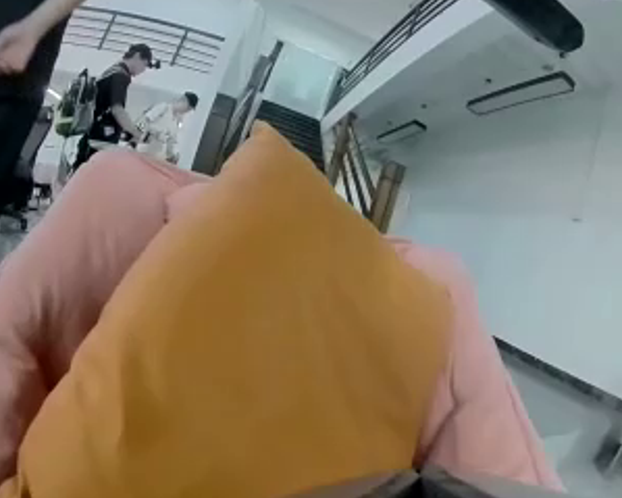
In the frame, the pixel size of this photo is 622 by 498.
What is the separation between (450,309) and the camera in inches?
16.67

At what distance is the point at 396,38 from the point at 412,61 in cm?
162.9

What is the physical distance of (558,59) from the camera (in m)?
2.015

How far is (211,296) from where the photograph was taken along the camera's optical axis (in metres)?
0.240

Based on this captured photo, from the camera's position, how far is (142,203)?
440 millimetres

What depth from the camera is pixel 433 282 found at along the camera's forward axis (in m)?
0.449

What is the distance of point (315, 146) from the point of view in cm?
514.0

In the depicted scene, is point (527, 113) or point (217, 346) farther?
point (527, 113)

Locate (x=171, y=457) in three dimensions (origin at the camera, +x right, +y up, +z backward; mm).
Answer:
(-99, -127, -180)

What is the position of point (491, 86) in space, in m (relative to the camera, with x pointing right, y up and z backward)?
(1.753, 1.813, -2.870)

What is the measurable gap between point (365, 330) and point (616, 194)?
2.631m

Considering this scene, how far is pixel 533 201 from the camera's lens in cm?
248.1

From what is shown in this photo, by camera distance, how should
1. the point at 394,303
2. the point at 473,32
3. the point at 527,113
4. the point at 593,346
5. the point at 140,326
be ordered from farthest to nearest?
the point at 527,113
the point at 473,32
the point at 593,346
the point at 394,303
the point at 140,326

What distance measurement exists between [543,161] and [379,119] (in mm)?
2961

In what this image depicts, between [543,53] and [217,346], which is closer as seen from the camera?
[217,346]

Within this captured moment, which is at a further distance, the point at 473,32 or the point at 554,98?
the point at 554,98

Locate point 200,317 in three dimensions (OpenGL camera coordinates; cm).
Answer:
(-8.1, -4.7, -23.0)

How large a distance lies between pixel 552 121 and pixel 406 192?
104.08 inches

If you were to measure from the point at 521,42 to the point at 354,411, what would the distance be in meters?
3.120

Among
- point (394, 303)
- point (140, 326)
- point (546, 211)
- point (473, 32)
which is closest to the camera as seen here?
point (140, 326)

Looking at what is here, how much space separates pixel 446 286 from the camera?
0.465 meters

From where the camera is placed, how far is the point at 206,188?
312 mm

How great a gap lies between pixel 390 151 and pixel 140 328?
5951 mm
